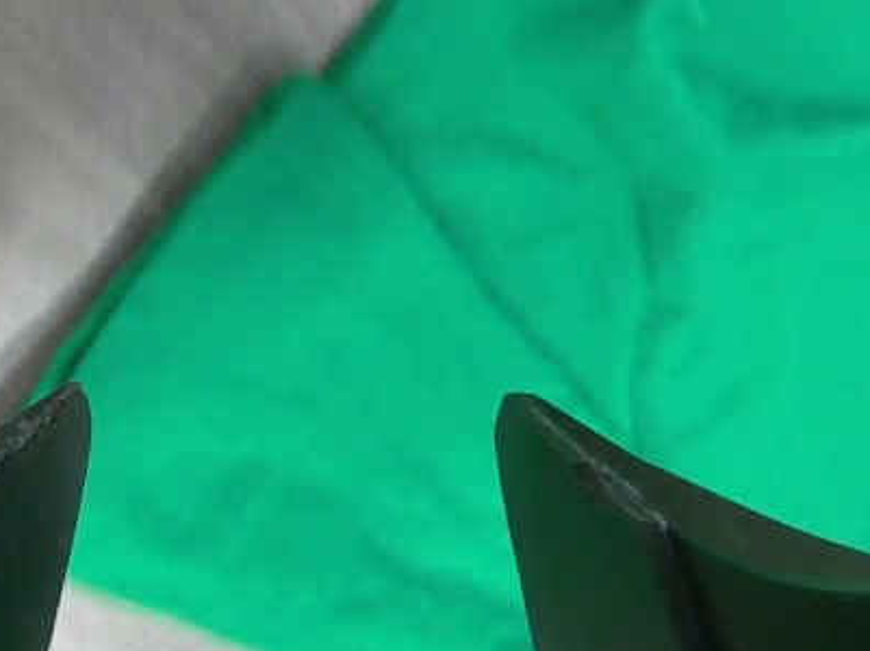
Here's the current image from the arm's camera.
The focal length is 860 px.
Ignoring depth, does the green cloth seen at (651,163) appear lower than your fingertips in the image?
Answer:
no
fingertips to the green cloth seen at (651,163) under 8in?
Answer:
yes
